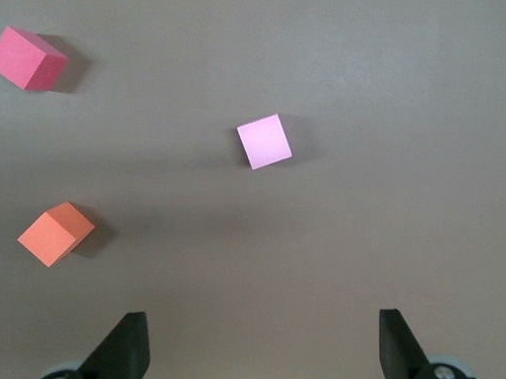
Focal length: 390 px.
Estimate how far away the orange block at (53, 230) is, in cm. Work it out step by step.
Physical size ≈ 6.6 cm
Opposite edges: (39, 216), (72, 249)
Apparent size = √((72 − 39)² + (249 − 216)²) = 47 px
Depth = focal length × physical size ÷ apparent size = 390 × 6.6 ÷ 47 = 54.8 cm
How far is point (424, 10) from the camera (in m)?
0.569
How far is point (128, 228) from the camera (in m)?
0.626
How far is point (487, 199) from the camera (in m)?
0.622
